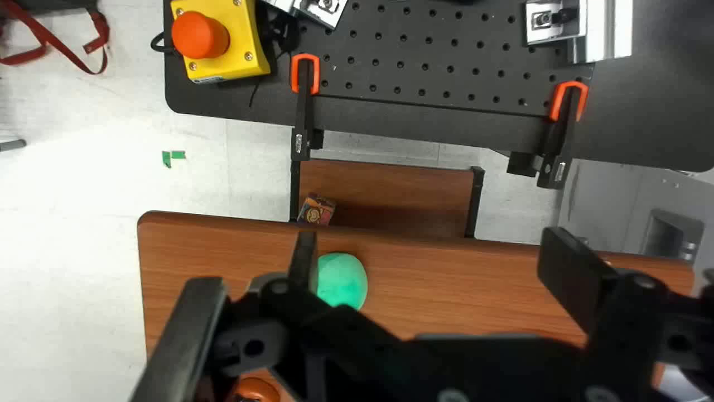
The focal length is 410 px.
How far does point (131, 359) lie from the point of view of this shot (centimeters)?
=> 146.6 cm.
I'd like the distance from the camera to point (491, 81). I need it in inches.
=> 16.6 in.
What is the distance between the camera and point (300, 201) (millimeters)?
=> 1118 mm.
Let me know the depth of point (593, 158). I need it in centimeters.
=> 44.2 cm.
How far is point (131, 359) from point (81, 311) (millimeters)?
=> 238 mm.
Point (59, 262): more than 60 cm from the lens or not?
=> Yes.
